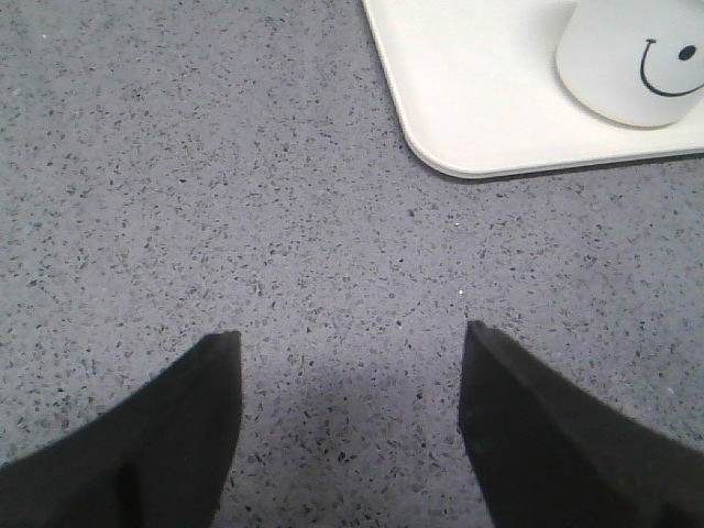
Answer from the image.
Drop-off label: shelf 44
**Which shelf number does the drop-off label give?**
Shelf 44

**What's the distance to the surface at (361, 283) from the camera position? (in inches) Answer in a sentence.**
From the look of it, the surface at (361, 283) is 9.9 in from the camera.

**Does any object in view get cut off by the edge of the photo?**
Yes, at least one does.

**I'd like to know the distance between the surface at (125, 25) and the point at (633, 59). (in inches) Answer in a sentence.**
The segment joining the surface at (125, 25) and the point at (633, 59) has a length of 11.0 in.

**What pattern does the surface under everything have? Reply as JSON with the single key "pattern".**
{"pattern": "speckled"}

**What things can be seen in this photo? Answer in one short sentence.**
A white tray holding a white object with a smiley face, on a speckled grey surface, with two dark gripper fingers at the bottom.

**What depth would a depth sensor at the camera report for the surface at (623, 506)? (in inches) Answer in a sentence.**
From the viewpoint of this photo, the surface at (623, 506) is 2.2 in away.

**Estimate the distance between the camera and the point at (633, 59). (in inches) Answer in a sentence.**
The z-distance from the camera to the point at (633, 59) is 11.2 in.

